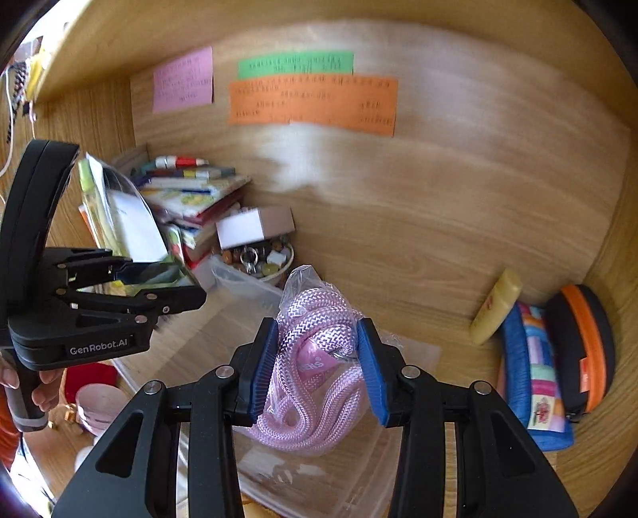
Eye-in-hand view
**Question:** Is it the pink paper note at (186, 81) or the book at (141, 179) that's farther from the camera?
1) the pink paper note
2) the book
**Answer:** 2

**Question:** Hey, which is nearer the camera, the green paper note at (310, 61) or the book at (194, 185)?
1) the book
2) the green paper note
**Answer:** 2

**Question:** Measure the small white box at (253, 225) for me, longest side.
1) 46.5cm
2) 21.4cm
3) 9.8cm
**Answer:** 3

